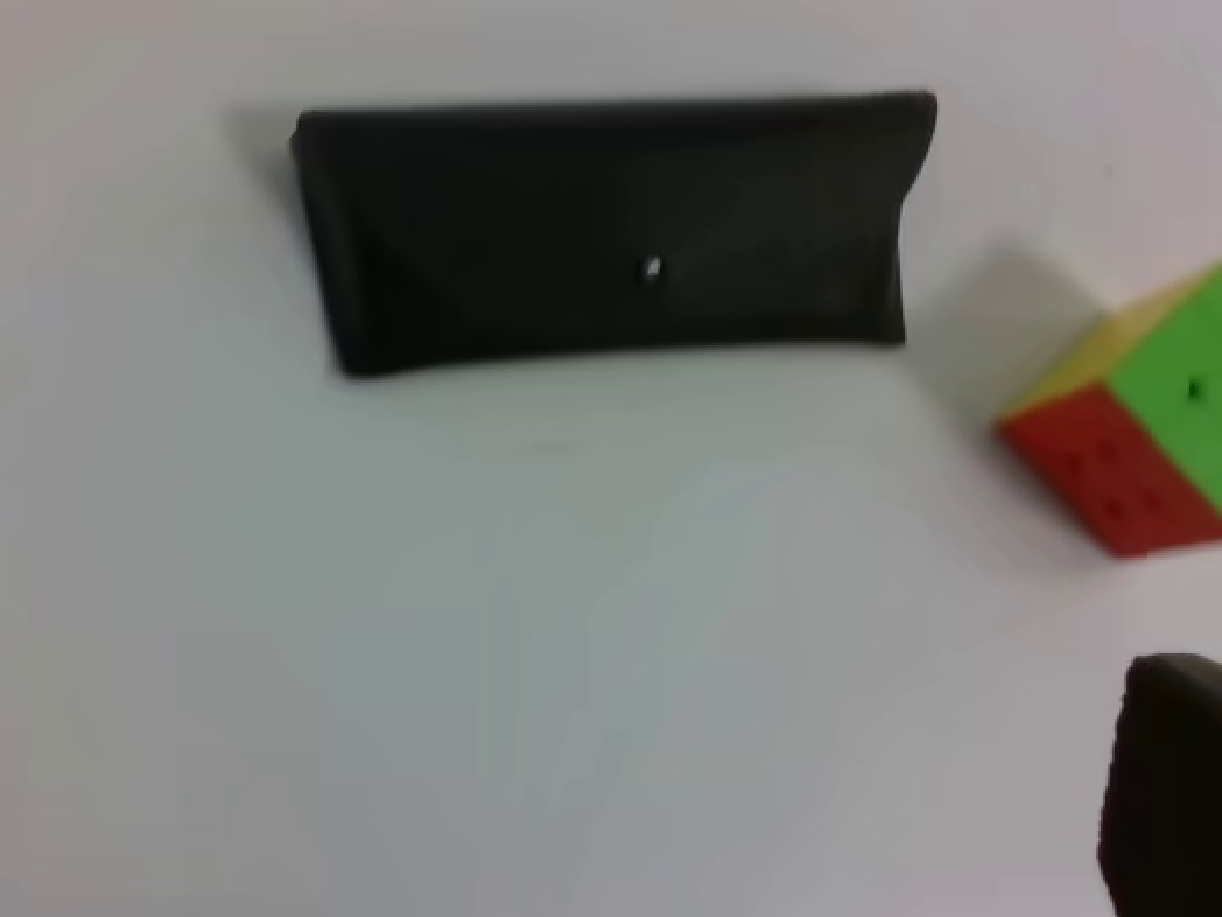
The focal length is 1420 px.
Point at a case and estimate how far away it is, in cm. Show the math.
Position in the image: (612, 227)
Endpoints: (312, 244), (899, 226)
Size in the image = √((899 − 312)² + (244 − 226)²) = 587 px
True size ≈ 15.9 cm
Distance from the camera = focal length × true size ÷ size in the image = 1420 × 15.9 ÷ 587 = 38.5 cm
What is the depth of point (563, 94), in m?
0.406
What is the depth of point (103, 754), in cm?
35.5
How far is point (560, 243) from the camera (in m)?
0.371
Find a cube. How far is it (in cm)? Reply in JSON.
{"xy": [1129, 428], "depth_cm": 35.5}
